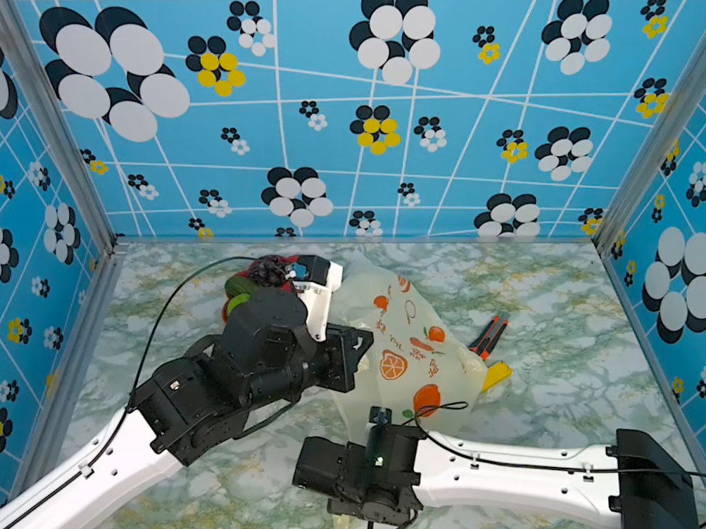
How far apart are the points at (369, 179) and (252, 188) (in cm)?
26.5
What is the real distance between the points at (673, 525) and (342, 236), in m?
0.938
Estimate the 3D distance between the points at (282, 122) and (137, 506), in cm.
75.2
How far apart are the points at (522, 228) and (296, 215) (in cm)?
54.4
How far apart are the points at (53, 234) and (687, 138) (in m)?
1.255
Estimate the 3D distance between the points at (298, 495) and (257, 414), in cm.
16.6
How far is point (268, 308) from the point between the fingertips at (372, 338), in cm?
21.4
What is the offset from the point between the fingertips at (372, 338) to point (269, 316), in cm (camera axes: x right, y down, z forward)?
-10.8, -3.7, -18.6
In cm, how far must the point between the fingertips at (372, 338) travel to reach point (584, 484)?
28.0
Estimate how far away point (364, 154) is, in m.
1.098
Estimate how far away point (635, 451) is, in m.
0.446
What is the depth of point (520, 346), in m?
1.040
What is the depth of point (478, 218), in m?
1.232
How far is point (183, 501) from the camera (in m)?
0.854
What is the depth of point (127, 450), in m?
0.432
